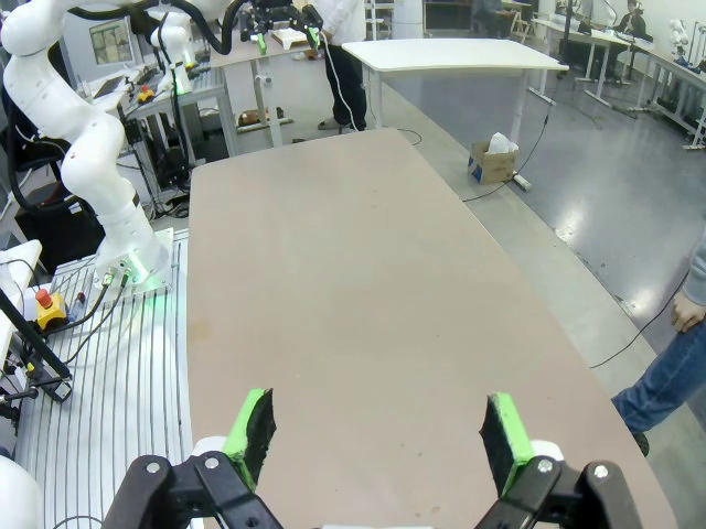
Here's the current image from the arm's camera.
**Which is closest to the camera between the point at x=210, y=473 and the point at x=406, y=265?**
the point at x=210, y=473

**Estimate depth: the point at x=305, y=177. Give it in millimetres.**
951 millimetres

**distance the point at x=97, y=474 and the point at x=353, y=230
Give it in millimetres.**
707 millimetres

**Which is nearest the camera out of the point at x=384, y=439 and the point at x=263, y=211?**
the point at x=384, y=439

